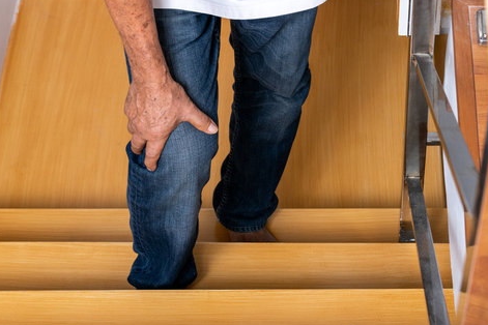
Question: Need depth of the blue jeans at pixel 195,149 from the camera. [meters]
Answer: 1.89

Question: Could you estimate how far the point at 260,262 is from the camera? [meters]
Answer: 2.18

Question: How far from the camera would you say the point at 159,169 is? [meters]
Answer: 1.89

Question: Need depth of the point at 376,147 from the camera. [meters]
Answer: 2.78

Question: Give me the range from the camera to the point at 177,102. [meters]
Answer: 1.83

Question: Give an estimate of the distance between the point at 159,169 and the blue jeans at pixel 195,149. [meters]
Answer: 0.08

